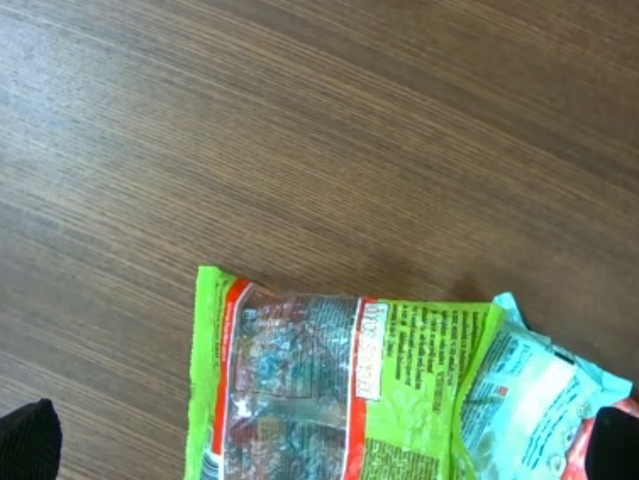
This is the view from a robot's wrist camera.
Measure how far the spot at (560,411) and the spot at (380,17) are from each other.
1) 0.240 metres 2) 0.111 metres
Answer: 1
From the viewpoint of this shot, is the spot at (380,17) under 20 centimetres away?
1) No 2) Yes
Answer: 1
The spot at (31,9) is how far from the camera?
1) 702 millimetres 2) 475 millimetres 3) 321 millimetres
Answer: 3
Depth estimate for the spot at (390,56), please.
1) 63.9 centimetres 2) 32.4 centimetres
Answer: 2
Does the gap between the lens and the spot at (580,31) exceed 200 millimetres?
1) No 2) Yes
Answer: 2
